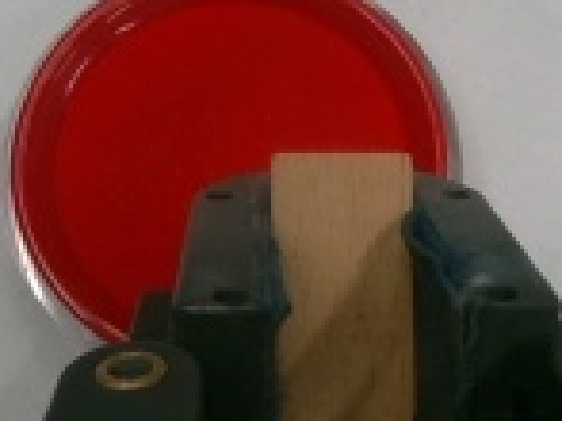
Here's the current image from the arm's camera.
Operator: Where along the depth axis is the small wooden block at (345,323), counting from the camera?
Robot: approx. 9.8 cm
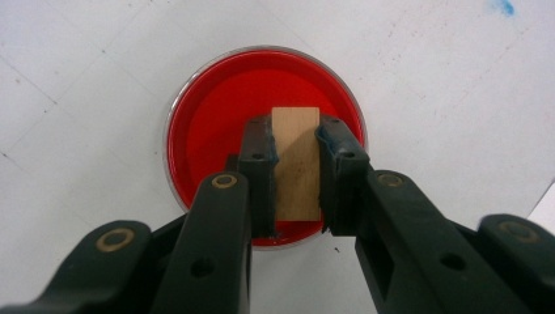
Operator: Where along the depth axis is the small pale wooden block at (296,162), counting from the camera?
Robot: approx. 9.6 cm
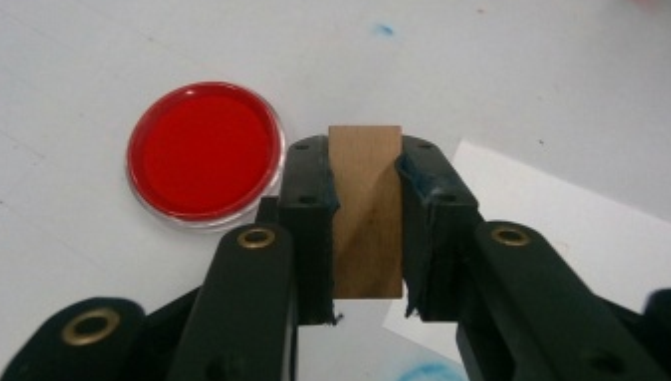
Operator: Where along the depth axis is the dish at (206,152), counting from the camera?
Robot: approx. 21.5 cm
